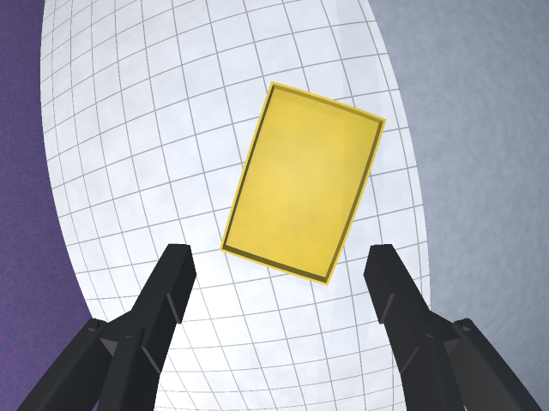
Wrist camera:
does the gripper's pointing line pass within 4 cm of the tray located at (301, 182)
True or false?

False.

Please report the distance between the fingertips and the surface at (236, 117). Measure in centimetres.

Looks like 29.3 cm.

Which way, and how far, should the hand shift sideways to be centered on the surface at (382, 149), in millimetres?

142 mm to the right.

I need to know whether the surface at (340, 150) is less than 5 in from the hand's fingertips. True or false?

False.

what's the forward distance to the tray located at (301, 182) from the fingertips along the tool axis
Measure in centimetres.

Looks like 24.6 cm.

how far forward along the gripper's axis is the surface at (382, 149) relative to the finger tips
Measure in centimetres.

25.8 cm from the fingertips.

